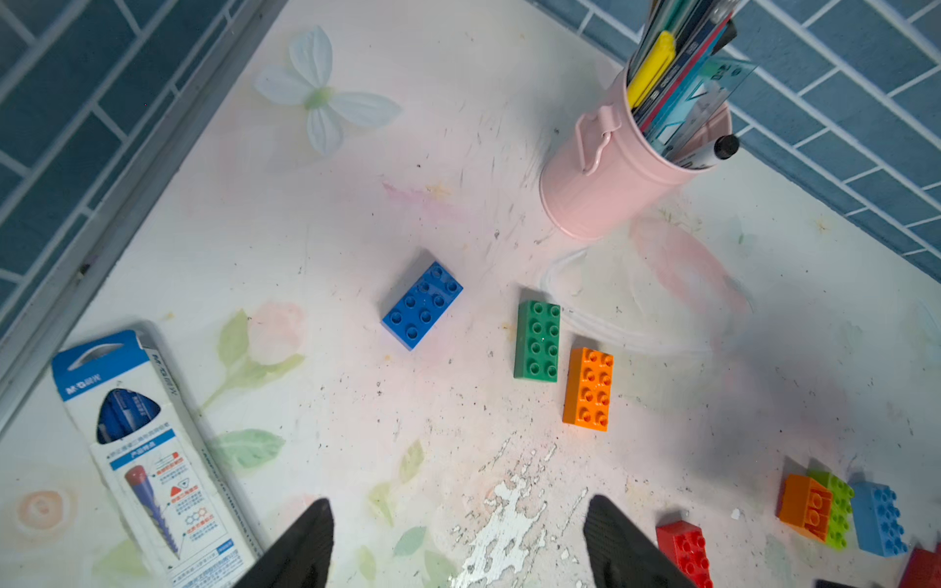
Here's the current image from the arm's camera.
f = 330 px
If a person has spotted the orange brick @ [589, 364], is looking rightward in the picture the right advice for finding the blue brick @ [429, 297]?
No
Suppose the orange brick @ [589, 364] leans over sideways onto the blue brick @ [429, 297]. Which side of the orange brick @ [589, 364] should be propped, left or right, camera's view?
Left
